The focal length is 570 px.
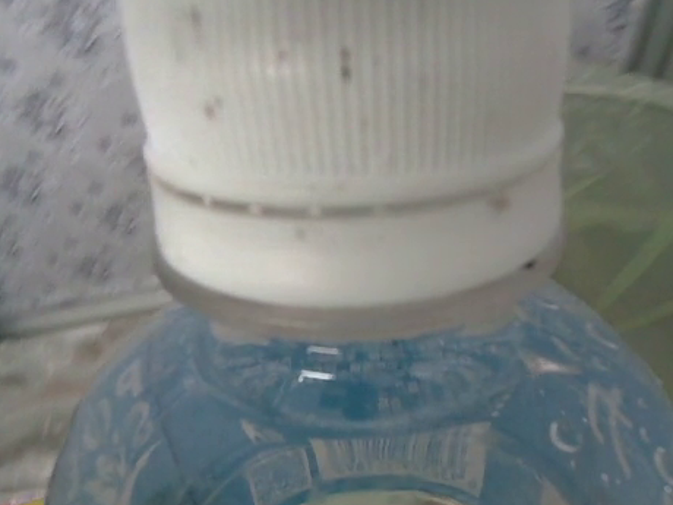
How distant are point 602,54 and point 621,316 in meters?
0.22

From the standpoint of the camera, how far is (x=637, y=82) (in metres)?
0.30

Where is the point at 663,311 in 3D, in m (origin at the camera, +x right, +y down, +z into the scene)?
(0.225, 0.040, 0.376)

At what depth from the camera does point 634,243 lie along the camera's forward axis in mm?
368

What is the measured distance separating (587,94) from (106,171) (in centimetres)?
39.2

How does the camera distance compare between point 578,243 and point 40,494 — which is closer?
point 578,243

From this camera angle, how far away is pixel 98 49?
41.6 centimetres

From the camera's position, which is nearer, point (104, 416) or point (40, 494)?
point (104, 416)

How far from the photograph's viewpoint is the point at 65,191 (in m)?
0.52

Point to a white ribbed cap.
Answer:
(343, 138)

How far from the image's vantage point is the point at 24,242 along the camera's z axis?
56.6 centimetres

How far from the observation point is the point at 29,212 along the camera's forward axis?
1.760 ft

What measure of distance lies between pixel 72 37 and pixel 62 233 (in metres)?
0.22

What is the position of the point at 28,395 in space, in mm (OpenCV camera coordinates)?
(-304, 143, 578)

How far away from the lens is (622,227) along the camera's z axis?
14.40 inches

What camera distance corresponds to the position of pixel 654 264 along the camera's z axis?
1.194 ft

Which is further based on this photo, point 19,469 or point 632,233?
point 19,469

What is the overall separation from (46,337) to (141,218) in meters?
0.18
